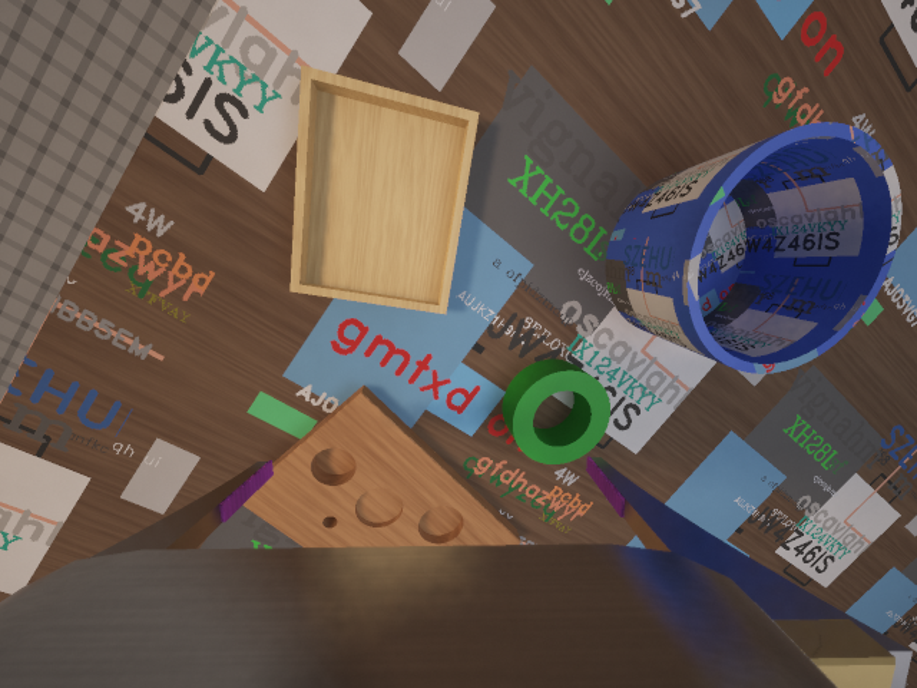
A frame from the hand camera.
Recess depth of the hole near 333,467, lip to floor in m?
0.01 m

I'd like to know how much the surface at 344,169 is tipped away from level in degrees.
0 degrees

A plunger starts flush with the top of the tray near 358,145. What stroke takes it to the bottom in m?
0.01 m

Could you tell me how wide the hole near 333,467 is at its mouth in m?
0.02 m

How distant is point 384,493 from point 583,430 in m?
0.11 m

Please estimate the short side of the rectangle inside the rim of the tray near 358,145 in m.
0.06 m

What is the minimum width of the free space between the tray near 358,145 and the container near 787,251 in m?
0.08 m

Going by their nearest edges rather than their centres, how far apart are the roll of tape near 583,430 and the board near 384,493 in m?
0.04 m

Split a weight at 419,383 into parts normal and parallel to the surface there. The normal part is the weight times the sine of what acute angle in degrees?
90 degrees

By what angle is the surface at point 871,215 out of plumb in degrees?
3 degrees

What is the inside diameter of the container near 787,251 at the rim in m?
0.08 m

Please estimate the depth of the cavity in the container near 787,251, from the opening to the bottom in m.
0.05 m

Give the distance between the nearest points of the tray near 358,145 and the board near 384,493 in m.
0.04 m

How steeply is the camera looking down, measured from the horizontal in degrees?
72 degrees

